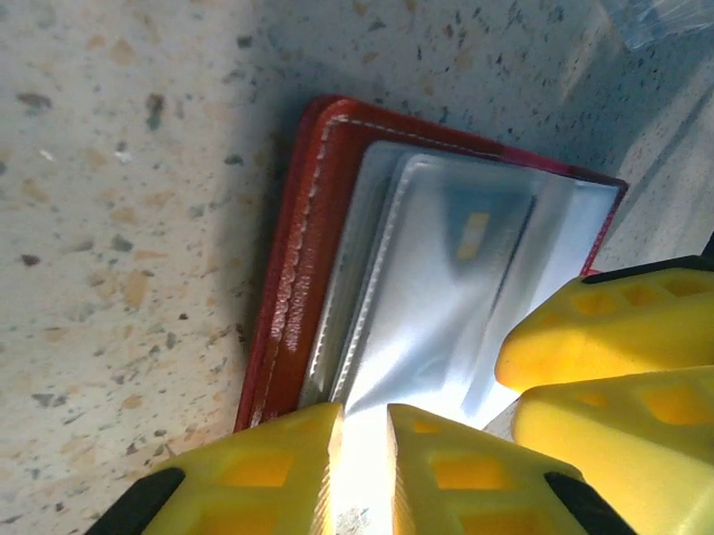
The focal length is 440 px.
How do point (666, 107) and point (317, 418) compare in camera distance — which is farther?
point (666, 107)

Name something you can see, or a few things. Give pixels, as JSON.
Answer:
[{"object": "clear sleeve", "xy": [445, 289]}]

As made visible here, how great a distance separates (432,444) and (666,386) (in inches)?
2.11

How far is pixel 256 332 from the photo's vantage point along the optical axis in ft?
0.25

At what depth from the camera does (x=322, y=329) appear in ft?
0.26

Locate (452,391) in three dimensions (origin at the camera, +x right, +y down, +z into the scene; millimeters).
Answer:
(28, 36, 126)

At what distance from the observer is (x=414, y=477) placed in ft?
0.20

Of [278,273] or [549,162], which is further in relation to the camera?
[549,162]

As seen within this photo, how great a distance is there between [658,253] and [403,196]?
335mm

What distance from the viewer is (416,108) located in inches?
3.34

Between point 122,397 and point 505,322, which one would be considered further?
point 505,322

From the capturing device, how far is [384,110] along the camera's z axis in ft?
0.23

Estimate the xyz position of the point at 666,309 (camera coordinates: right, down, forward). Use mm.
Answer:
(78, 11, 108)

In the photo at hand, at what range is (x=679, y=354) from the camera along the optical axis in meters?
0.11

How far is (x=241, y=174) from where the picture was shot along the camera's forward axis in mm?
65

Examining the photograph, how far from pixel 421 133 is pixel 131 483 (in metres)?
0.08

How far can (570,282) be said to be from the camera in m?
0.13

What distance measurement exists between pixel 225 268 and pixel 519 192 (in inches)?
2.95
